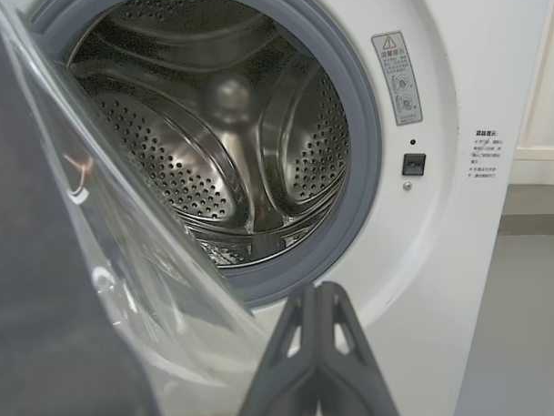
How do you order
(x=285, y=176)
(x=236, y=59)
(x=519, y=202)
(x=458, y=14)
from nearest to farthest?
(x=458, y=14), (x=236, y=59), (x=285, y=176), (x=519, y=202)

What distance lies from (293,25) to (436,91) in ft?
0.443

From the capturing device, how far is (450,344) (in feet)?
1.603

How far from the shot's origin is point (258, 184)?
764 mm

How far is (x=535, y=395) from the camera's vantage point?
71.9 cm

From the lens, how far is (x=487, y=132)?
1.273 feet

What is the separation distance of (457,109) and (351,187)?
11.7cm

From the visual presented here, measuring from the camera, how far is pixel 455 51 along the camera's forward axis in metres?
0.359

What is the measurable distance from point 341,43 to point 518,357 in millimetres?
727

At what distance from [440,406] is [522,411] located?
26.8cm

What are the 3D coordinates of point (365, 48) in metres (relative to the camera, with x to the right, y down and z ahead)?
(0.074, -0.132, 0.374)

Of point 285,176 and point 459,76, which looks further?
point 285,176

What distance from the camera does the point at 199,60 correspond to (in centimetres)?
65.7

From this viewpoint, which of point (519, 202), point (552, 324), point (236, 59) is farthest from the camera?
point (519, 202)

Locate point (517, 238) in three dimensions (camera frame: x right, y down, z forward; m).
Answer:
(0.693, 0.091, 1.237)

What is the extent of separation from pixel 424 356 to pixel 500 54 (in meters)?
0.327

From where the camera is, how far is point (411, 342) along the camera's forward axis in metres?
0.486

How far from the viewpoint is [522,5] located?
34.5 centimetres

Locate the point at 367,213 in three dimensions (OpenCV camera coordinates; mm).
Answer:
(91, 6, 442)

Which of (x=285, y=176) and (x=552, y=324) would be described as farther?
(x=552, y=324)

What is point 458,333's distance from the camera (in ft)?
1.580

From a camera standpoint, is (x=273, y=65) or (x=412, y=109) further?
(x=273, y=65)

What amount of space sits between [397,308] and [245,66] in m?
0.406
